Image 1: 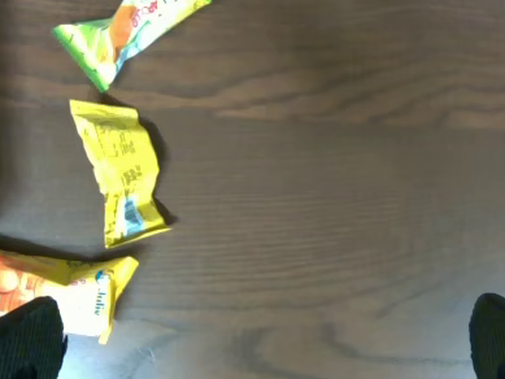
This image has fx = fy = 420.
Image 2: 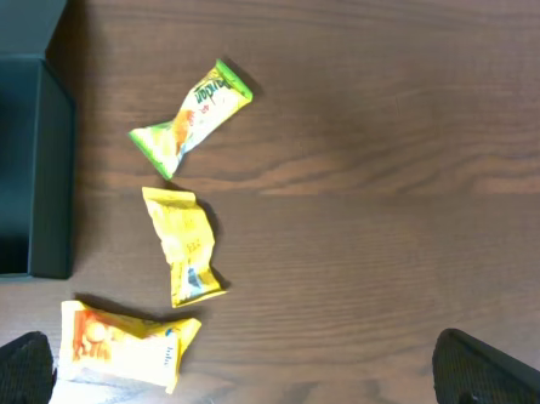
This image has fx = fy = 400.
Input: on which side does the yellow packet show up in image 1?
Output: left
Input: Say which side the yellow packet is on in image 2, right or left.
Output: left
